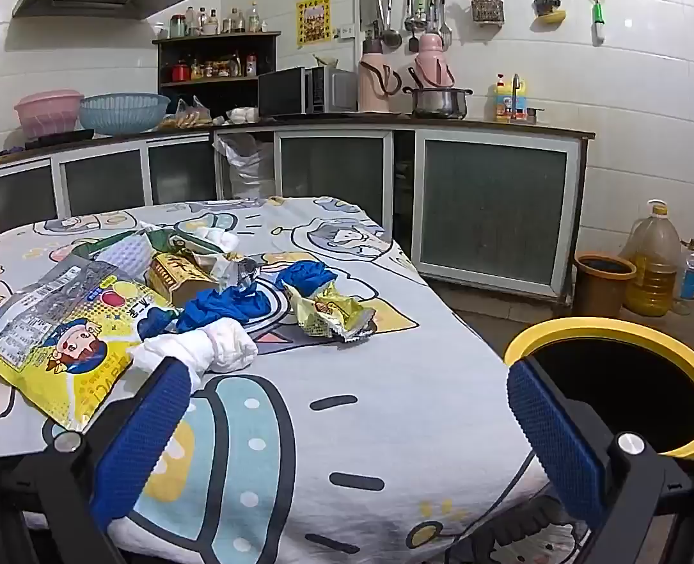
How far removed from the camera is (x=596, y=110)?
142.1cm

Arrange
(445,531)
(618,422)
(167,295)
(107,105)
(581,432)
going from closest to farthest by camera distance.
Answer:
1. (581,432)
2. (445,531)
3. (167,295)
4. (618,422)
5. (107,105)

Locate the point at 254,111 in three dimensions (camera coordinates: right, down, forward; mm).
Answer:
(-526, -951, 2022)

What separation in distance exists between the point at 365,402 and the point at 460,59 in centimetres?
190.7

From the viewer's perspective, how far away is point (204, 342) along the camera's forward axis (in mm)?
268

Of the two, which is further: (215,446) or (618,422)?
(618,422)

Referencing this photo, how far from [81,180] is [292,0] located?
166.2cm

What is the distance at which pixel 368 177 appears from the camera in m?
1.578

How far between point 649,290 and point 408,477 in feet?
5.629

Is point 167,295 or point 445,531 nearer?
point 445,531

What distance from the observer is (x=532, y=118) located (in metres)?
1.506

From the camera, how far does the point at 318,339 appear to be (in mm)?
339

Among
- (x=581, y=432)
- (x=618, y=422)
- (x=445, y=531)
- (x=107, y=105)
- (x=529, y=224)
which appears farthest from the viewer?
(x=107, y=105)

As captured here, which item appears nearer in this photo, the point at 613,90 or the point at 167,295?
the point at 167,295

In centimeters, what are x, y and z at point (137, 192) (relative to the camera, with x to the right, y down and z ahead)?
(-98.8, -40.2, 162.8)

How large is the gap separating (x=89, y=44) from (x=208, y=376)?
2.341 m

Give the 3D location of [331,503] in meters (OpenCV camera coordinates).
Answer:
(-0.009, 0.126, 0.199)

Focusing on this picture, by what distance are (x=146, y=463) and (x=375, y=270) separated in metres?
0.432

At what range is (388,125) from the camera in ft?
4.696

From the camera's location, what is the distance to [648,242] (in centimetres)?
134.7

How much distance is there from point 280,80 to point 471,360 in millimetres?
1909

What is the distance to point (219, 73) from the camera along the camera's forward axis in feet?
7.325

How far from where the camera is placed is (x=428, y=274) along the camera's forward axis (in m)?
1.540
